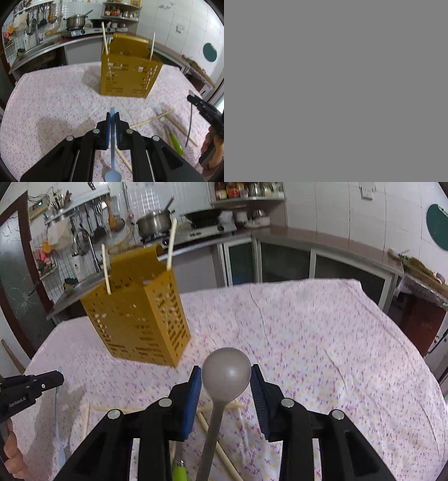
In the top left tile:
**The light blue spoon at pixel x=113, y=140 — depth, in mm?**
111 mm

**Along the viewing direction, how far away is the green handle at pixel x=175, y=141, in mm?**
163 mm

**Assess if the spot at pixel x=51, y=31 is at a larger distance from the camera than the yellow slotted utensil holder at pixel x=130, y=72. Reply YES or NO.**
YES

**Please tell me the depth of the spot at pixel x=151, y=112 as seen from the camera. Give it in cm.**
23.5 cm

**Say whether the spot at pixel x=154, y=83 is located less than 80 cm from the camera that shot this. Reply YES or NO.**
YES

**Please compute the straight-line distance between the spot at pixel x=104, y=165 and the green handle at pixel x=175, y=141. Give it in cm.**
19.6 cm

